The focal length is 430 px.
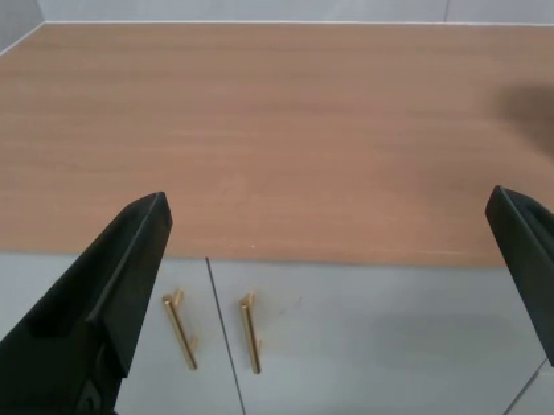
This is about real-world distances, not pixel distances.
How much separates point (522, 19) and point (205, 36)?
605 millimetres

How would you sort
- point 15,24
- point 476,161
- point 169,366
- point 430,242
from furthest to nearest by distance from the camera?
1. point 15,24
2. point 169,366
3. point 476,161
4. point 430,242

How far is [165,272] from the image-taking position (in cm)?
43.9

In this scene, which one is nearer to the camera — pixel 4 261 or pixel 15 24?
pixel 4 261

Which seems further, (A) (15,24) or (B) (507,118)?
(A) (15,24)

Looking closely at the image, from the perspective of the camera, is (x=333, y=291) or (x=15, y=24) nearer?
(x=333, y=291)

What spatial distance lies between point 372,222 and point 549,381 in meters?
0.409

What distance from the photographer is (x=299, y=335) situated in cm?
51.6

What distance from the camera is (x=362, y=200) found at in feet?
1.444

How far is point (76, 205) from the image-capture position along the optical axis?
0.448m

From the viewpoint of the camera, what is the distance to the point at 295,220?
16.55 inches

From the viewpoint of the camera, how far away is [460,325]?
483mm

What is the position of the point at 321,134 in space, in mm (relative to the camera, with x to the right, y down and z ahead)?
(57, -91, 538)

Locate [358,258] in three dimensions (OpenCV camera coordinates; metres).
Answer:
(0.076, 0.047, 0.391)

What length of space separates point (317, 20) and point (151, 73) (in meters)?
0.356

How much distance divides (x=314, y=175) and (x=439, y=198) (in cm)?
13.5

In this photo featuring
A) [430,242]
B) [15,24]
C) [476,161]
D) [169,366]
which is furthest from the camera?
[15,24]

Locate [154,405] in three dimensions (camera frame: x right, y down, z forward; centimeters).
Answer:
(-20.6, 33.3, 72.2)

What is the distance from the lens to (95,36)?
0.818 metres

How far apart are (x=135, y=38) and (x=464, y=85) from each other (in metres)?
0.574

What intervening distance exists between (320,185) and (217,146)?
14.2 cm

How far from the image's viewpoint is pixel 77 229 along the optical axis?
0.423 meters

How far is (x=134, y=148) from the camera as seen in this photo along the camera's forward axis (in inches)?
20.68
